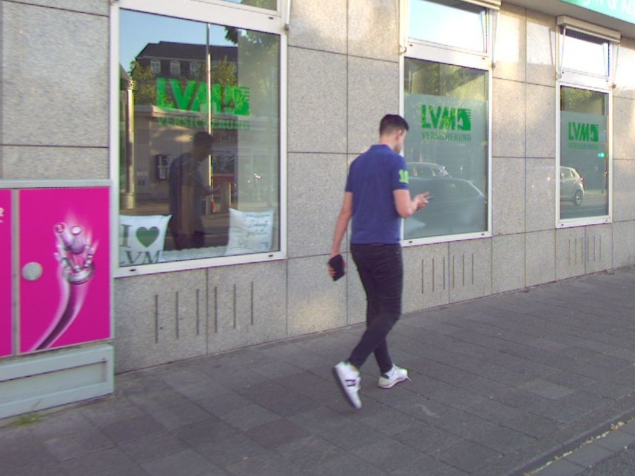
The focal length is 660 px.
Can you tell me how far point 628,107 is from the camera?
9070 mm

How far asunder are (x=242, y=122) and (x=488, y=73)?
2.90 meters

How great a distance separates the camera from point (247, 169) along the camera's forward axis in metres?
6.01

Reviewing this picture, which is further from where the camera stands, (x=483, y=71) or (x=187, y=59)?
(x=187, y=59)

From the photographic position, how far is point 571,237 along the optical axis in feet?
27.1

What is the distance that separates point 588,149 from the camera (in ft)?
28.8

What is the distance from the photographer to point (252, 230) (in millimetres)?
5408

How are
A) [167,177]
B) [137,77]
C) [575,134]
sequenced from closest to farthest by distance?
[575,134], [137,77], [167,177]

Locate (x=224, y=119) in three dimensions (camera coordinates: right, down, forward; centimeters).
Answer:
(-72, -89, 514)

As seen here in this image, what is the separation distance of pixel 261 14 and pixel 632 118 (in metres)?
6.35

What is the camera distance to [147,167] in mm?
18278

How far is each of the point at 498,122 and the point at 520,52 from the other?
0.91 metres

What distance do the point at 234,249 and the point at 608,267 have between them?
579 cm

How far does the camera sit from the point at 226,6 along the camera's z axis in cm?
504

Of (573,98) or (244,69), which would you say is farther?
(573,98)

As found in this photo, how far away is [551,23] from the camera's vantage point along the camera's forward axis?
7717 mm

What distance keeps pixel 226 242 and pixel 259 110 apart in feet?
3.82

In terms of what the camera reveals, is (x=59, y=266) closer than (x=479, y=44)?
Yes

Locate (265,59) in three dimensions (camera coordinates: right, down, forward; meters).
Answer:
(-0.46, -1.50, 5.68)

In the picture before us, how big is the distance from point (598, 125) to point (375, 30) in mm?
4176

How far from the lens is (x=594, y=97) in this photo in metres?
9.08

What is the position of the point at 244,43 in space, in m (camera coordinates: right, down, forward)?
(-0.67, -1.71, 5.95)

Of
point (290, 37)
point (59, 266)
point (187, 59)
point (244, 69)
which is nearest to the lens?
point (59, 266)
